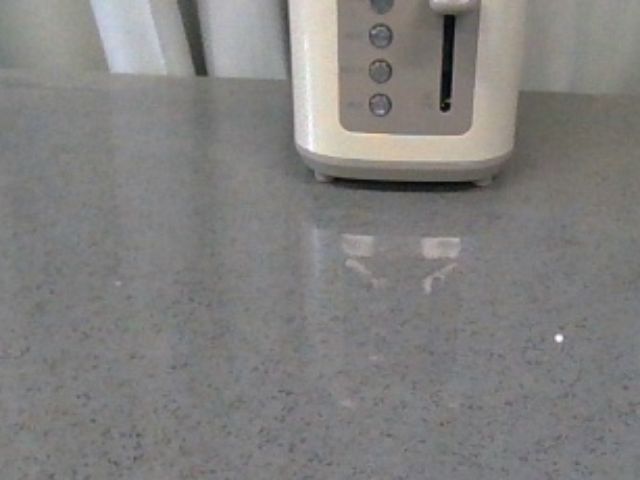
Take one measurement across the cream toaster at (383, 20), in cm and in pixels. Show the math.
True size: about 14.1 cm
Edge pixels: (291, 18), (522, 25)
Size in the image = sqrt((522 - 291)^2 + (25 - 18)^2) = 231 px
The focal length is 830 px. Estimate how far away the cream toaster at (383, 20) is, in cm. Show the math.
Distance from the camera = focal length * true size / size in the image = 830 * 14.1 / 231 = 50.7 cm
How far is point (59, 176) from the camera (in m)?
0.577
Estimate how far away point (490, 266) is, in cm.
48.2
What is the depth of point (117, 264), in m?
0.470
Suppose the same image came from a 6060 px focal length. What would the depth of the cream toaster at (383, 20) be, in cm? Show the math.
Distance from the camera = focal length * true size / size in the image = 6060 * 14.1 / 231 = 369.9 cm
